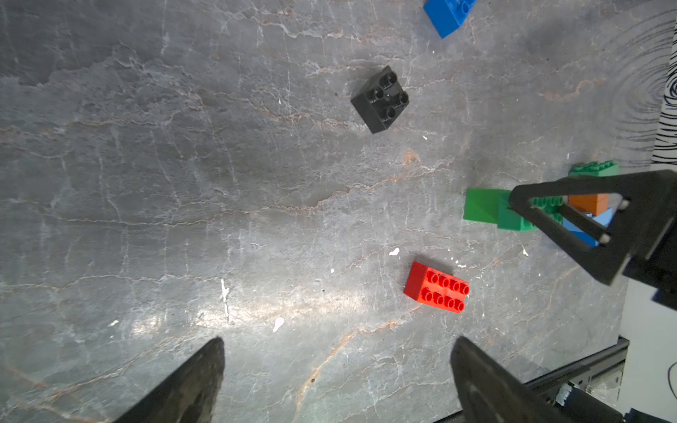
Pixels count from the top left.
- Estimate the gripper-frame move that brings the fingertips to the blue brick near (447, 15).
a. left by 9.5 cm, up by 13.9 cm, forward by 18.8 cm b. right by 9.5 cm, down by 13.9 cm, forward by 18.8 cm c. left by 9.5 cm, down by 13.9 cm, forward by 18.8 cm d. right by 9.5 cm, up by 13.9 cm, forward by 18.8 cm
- d
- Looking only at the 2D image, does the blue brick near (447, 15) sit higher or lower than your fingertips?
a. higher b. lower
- a
